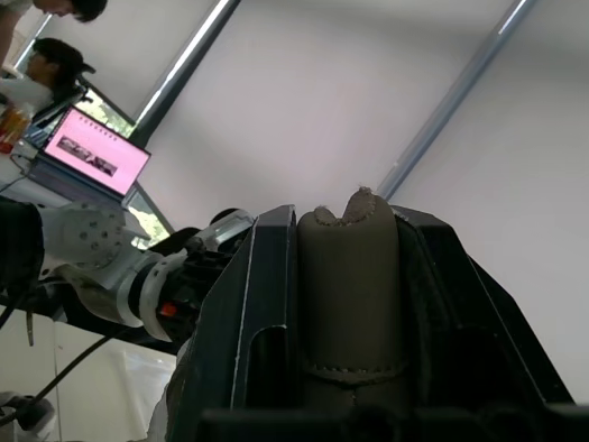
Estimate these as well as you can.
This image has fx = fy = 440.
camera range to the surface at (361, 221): 0.081 m
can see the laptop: True
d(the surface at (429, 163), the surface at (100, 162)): 1.111 m
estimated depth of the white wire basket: No white wire basket in view
